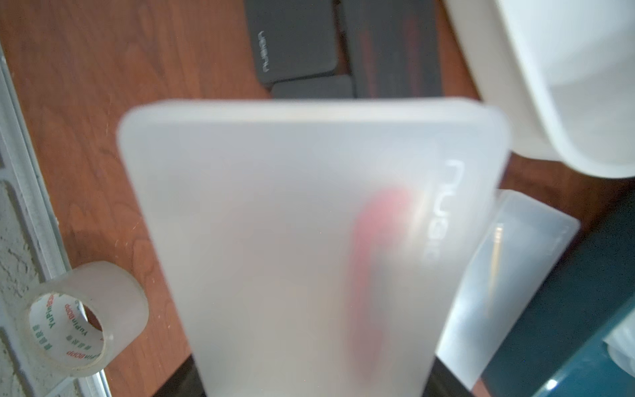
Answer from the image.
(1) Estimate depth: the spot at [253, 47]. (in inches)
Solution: 7.2 inches
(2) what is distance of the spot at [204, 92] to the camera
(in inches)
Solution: 8.4 inches
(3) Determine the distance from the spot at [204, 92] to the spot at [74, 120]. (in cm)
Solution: 14.2 centimetres
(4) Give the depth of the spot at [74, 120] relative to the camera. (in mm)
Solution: 224 millimetres
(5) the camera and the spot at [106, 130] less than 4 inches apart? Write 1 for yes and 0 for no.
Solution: 0
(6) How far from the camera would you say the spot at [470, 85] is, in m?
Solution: 0.204 metres
